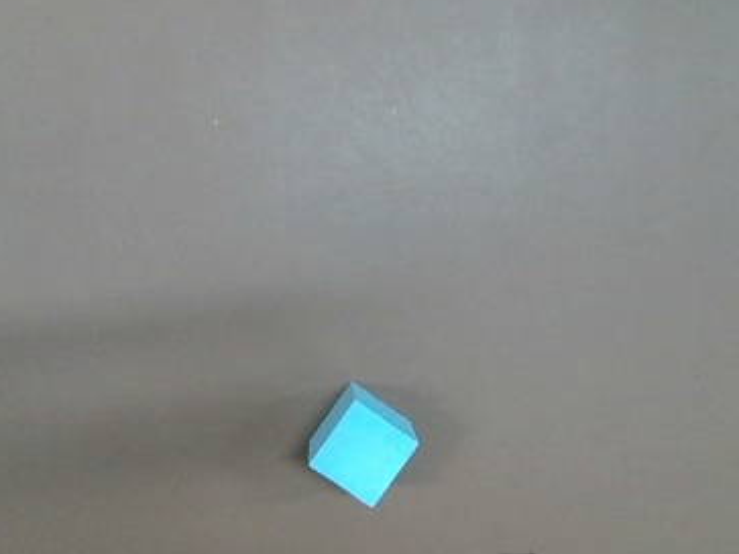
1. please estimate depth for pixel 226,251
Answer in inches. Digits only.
24.2
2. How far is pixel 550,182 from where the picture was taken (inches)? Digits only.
24.8
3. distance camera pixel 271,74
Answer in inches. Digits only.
23.8
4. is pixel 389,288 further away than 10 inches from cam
Yes
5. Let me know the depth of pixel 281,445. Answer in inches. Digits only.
25.0
